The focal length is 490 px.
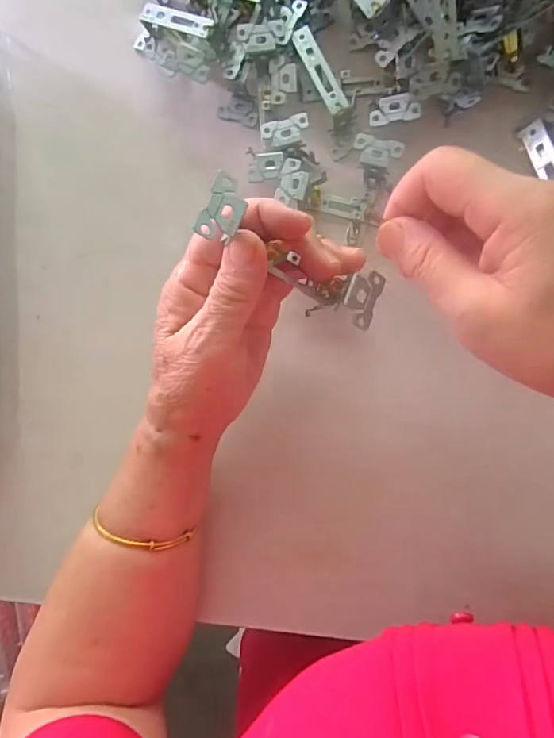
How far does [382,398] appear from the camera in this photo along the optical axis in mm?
336

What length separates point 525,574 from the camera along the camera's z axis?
1.063ft

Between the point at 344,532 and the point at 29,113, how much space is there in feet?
1.367

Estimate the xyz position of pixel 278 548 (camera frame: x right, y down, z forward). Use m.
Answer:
(0.001, 0.129, 0.353)

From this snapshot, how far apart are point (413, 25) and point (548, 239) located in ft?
0.715

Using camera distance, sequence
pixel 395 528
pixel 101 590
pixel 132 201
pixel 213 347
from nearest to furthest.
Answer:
pixel 213 347 < pixel 101 590 < pixel 395 528 < pixel 132 201

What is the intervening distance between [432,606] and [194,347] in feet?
0.790

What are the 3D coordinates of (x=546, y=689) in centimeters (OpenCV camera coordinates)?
(11.3, 13.4, 20.6)

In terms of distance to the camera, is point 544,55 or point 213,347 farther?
point 544,55

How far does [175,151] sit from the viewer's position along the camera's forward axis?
14.94 inches

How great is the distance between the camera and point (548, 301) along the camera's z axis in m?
0.183

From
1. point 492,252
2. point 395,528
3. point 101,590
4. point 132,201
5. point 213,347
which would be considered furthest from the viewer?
point 132,201

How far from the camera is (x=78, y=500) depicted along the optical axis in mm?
372

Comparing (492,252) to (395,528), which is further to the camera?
(395,528)

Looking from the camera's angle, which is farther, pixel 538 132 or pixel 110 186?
pixel 110 186

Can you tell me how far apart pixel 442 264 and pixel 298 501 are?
0.202m

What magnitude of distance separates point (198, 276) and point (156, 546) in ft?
0.545

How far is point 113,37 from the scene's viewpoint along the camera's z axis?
1.338ft

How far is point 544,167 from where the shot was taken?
11.85 inches

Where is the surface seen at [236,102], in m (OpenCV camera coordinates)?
(-0.030, -0.201, 0.372)

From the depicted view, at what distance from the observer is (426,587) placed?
0.333 metres

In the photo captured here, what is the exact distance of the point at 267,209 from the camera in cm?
24.4

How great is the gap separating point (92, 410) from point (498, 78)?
0.381 m
